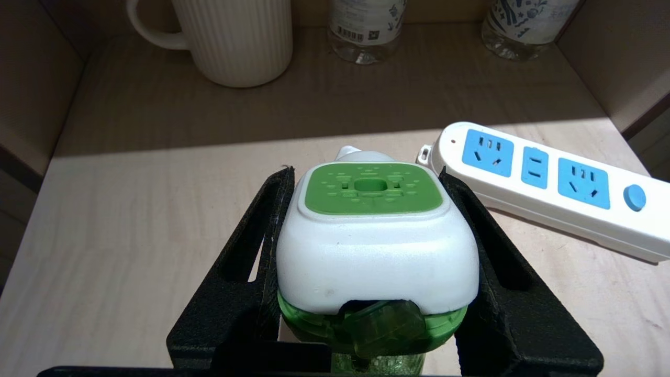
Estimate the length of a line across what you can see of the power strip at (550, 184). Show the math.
Physical size ≈ 5.4 cm
Opposite edges: (538, 223), (561, 151)
Size in pixels = √((561 - 538)² + (223 - 151)²) = 76 px
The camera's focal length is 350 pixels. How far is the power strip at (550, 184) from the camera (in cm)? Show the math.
Depth = focal length · physical size / size in pixels = 350 · 5.4 / 76 = 24.9 cm
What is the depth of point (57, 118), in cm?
26.4
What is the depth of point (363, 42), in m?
0.300
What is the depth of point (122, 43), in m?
0.318
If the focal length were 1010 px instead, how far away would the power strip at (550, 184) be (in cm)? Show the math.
Depth = focal length · physical size / size in pixels = 1010 · 5.4 / 76 = 71.8 cm
